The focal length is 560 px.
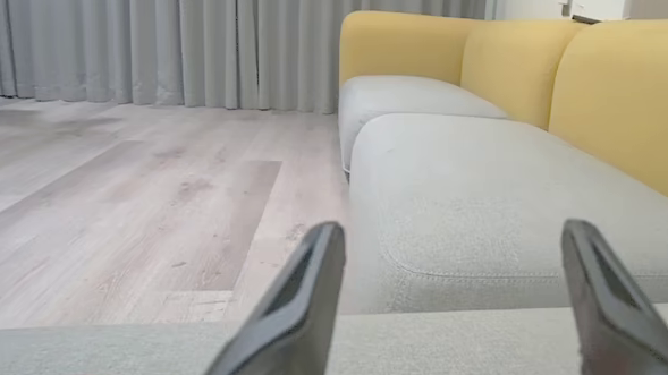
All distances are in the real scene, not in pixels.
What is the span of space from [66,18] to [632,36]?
10.926 feet

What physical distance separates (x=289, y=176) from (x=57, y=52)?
7.079 ft

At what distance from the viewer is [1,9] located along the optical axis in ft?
11.763

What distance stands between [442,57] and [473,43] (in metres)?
0.227

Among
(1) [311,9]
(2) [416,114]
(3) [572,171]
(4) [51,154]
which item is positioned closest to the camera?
(3) [572,171]

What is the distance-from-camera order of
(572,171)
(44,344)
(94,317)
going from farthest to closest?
(94,317) > (572,171) > (44,344)

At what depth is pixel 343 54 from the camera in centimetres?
295.1

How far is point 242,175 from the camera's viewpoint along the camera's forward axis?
2229 millimetres

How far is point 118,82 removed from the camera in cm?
370.6

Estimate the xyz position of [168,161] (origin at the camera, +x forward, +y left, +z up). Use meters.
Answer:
(2.393, 0.648, 0.103)

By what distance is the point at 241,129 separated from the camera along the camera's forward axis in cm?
309.1

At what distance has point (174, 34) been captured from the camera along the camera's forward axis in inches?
143.10

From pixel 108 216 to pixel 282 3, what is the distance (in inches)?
87.59

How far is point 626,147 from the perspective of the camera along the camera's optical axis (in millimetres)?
1182

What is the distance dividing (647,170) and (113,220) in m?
1.453

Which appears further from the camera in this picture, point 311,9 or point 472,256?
point 311,9

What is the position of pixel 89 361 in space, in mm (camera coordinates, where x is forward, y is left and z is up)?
(395, 158, -115)

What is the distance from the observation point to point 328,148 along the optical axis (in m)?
2.686

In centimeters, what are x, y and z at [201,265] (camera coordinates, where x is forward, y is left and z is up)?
(145.5, 31.9, -19.5)

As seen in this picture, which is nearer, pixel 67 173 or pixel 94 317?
pixel 94 317

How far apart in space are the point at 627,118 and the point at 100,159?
1.984m

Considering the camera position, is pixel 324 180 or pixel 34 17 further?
pixel 34 17

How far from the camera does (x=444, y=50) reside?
278.7cm
